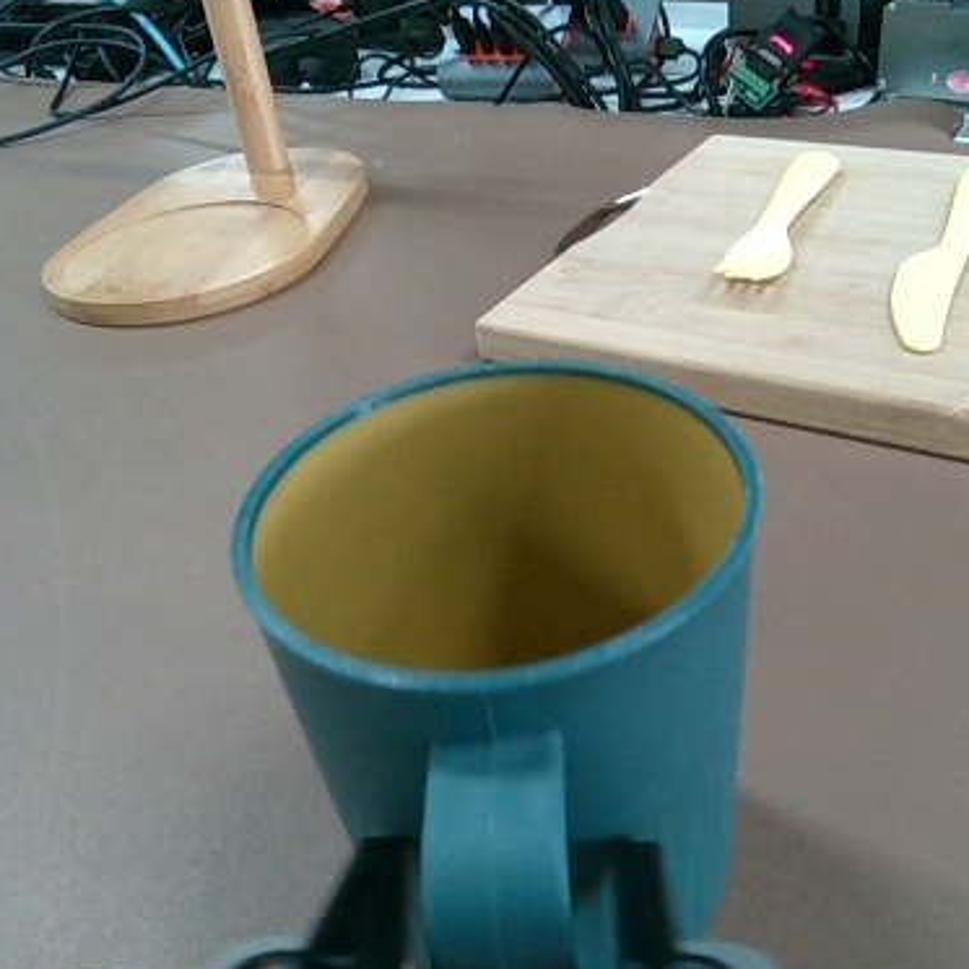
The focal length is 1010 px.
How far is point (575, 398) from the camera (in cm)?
17.1
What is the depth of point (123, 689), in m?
0.270
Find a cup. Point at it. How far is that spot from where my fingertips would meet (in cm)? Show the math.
Where the fingertips would meet: at (503, 935), depth ≈ 16.4 cm
Cup: at (492, 562), depth ≈ 18.8 cm
Ahead = object depth − fingertip depth = 18.8 − 16.4 = 2.4 cm
Right of the fingertips ≈ -0.4 cm
Down from the fingertips ≈ -6.1 cm
Distance = √(ahead² + right² + down²) = √(2.4² + (-0.4)² + (-6.1)²) = 6.6 cm
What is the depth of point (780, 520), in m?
0.303
